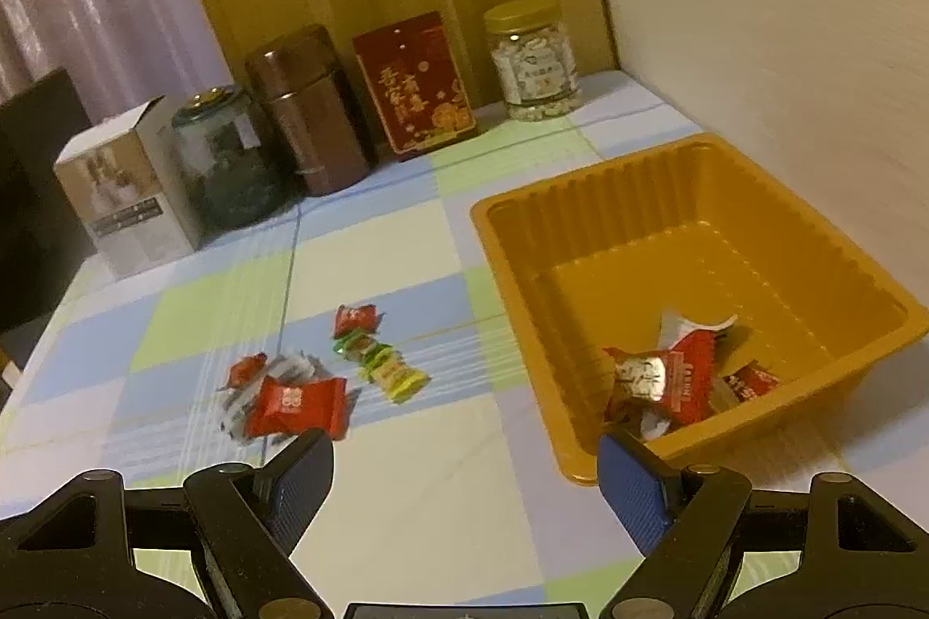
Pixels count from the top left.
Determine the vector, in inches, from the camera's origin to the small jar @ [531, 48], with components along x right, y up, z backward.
(3.1, 11.3, -25.8)

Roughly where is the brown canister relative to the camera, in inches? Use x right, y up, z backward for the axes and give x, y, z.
(-7.4, 9.8, -25.2)

